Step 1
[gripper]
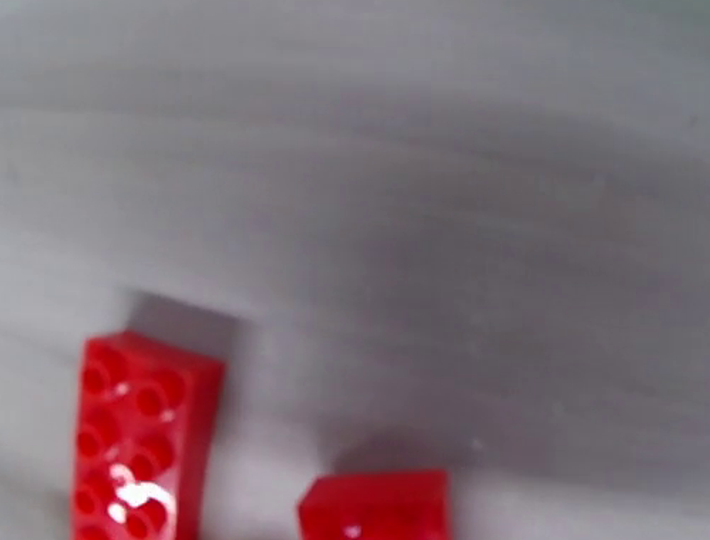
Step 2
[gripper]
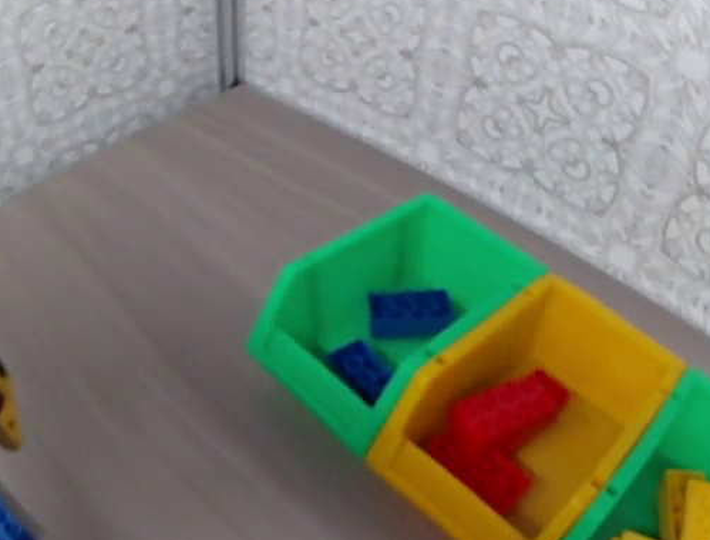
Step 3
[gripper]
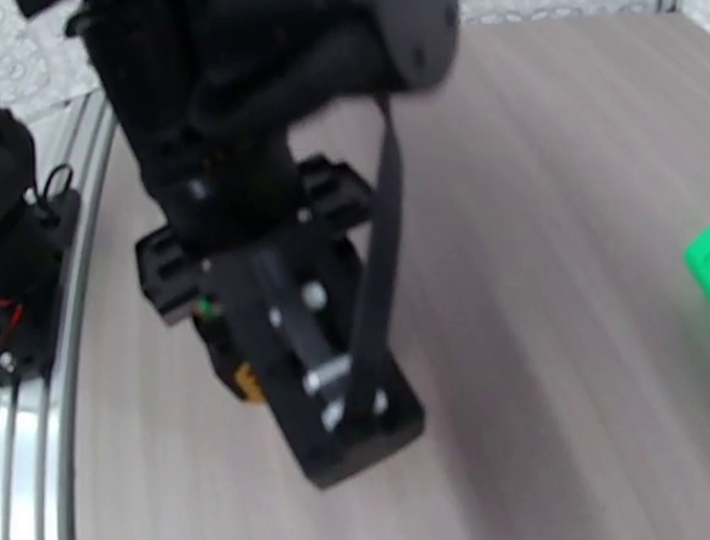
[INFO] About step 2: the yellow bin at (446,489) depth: 12.5 in
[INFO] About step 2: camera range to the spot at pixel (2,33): 21.9 in
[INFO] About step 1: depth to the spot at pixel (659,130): 4.9 in
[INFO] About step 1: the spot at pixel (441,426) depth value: 5.3 in
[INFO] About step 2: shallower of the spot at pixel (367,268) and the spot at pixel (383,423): The spot at pixel (383,423)
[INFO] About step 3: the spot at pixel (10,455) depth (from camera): 12.9 in
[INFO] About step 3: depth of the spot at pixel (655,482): 10.3 in
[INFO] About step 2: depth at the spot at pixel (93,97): 27.8 in
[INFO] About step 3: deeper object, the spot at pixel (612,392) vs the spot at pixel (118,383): The spot at pixel (118,383)
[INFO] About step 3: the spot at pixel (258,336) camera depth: 7.1 in
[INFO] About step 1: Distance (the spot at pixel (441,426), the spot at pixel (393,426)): 0.4 in
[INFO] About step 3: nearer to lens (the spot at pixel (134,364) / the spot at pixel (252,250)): The spot at pixel (252,250)
